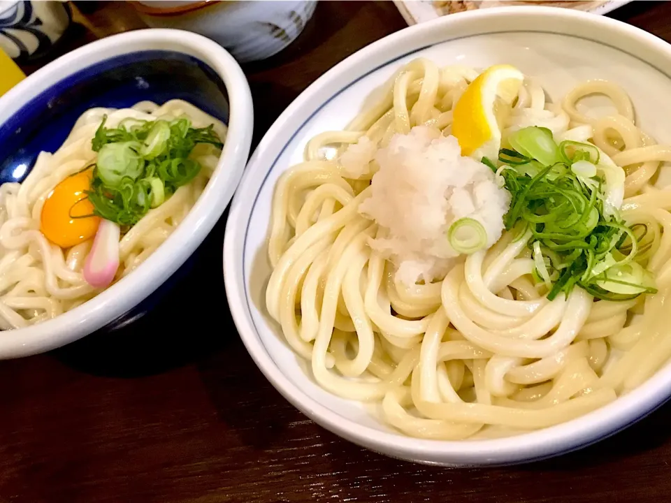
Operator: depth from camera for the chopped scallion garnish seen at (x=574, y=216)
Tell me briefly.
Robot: 32.6 centimeters from the camera.
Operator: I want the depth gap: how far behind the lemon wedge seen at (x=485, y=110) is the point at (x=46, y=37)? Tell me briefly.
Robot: Estimated 19.9 centimeters.
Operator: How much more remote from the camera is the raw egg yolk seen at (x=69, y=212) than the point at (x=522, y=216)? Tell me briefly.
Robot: 8.4 centimeters more distance.
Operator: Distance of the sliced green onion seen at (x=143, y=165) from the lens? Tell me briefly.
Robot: The depth is 42.1 centimeters.
